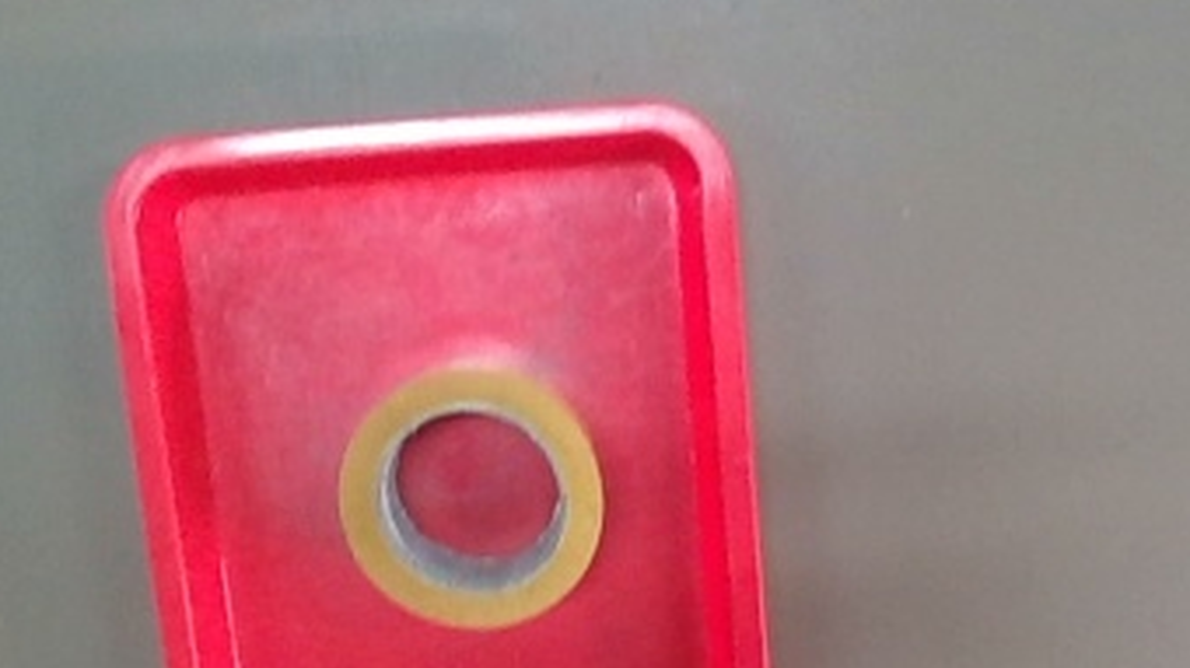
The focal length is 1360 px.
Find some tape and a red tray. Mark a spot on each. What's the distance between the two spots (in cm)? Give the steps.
Tape: pixel (456, 589), depth ~ 59.0 cm
Red tray: pixel (432, 354), depth ~ 60.6 cm
Gap in the image plane ~ 10.4 cm
Depth gap = 60.6 - 59.0 = 1.6 cm
Straight-line distance = sqrt(gap in the image plane**2 + depth gap**2) = sqrt(10.4**2 + 1.6**2) = 10.5 cm
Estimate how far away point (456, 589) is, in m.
0.590
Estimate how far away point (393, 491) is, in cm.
60.1
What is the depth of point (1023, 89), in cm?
60.1
